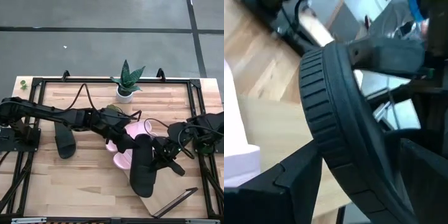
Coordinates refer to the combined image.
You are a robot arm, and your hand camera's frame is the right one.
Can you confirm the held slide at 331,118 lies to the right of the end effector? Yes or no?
No.

